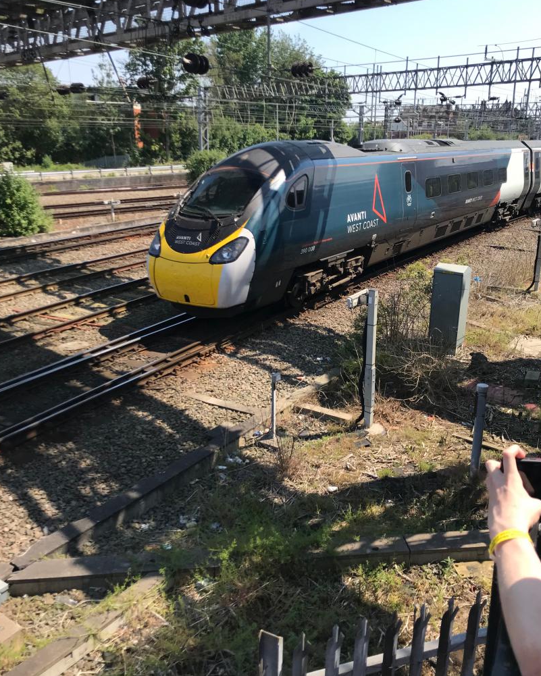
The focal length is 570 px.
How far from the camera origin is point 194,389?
752cm

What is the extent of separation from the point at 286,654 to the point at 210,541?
1.18 metres

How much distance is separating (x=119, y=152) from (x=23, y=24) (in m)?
37.7

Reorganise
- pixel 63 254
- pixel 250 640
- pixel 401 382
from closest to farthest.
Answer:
pixel 250 640
pixel 401 382
pixel 63 254

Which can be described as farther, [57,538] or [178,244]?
[178,244]

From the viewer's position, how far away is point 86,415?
682 centimetres

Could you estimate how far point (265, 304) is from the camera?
9450 millimetres

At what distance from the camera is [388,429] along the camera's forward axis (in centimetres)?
626

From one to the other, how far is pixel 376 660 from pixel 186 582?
1793 millimetres

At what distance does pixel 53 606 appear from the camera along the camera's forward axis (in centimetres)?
390

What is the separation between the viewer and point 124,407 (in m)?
7.02

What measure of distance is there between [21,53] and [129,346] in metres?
14.2

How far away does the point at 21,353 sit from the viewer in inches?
339

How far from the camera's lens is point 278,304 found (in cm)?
1067

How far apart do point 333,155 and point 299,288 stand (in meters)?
2.41

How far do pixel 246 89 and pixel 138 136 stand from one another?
21.9m

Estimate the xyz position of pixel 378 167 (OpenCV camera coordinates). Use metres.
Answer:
(2.08, -3.29, 10.99)

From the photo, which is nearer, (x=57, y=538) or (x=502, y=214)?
(x=57, y=538)

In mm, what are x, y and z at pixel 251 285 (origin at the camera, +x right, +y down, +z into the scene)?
(-287, -800, 8683)

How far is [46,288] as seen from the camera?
1172 cm

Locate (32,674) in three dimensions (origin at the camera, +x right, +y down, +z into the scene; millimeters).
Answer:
(-1305, 1844, 3156)

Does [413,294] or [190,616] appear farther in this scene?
[413,294]

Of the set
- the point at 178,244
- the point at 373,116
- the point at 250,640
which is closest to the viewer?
the point at 250,640
